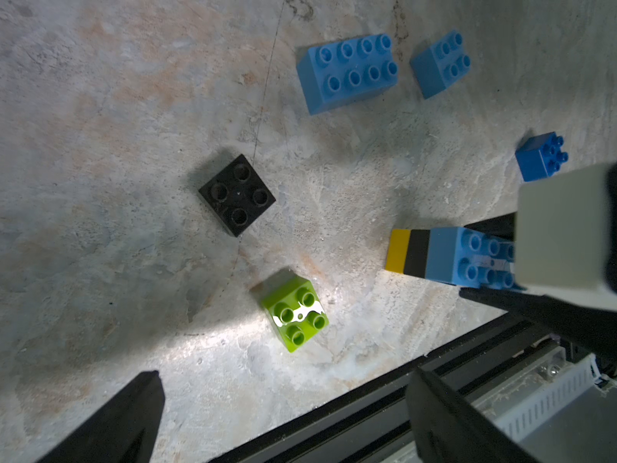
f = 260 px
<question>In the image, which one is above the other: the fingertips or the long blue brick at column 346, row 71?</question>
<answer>the long blue brick at column 346, row 71</answer>
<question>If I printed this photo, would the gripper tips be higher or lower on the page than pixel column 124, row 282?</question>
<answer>lower</answer>
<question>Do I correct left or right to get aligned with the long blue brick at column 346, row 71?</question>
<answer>right</answer>
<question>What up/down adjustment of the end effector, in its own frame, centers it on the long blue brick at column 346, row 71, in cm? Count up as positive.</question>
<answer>10.1</answer>
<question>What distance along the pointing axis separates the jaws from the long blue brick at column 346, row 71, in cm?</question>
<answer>13.1</answer>
